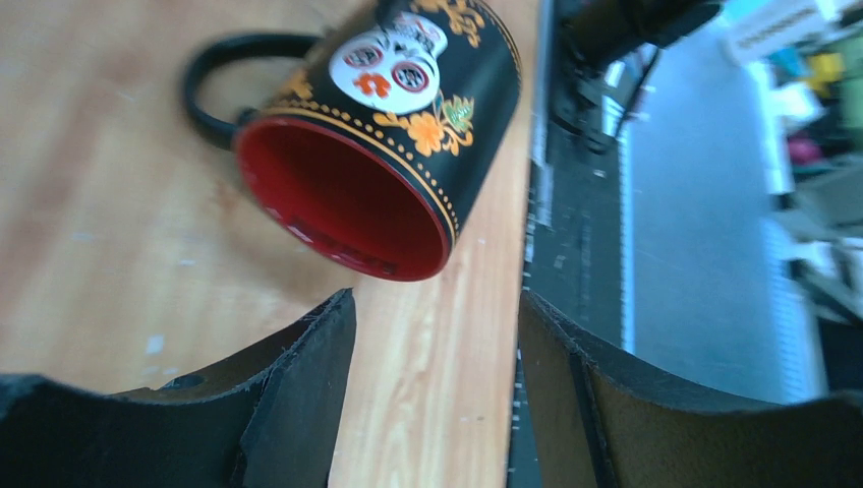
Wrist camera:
Question: In a depth image where larger numbers mean farther from the camera, which would have the smaller value, the mug or the handle? Answer in JSON.
Answer: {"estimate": "the mug"}

Question: If someone denied that the handle is nearer the camera than the mug, would they be wrong or right? Answer in JSON.
Answer: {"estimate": "right"}

Question: Suppose someone nudged the handle closer to the gripper. In the camera's view, would it shift right or left? Answer in JSON.
Answer: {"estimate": "right"}

Question: If someone viewed this photo upside down, would the mug look higher than the handle to them? Answer in JSON.
Answer: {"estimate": "yes"}

